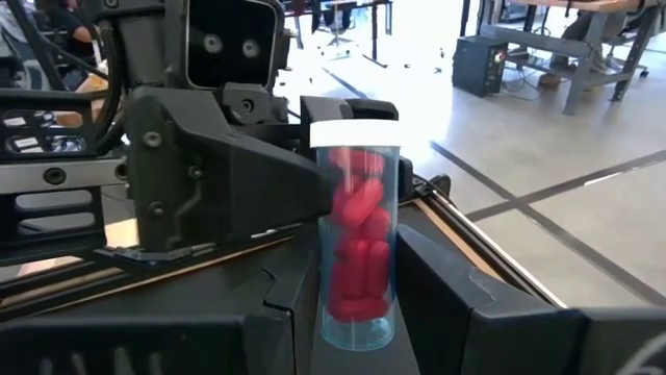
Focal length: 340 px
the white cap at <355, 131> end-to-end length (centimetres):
2.5
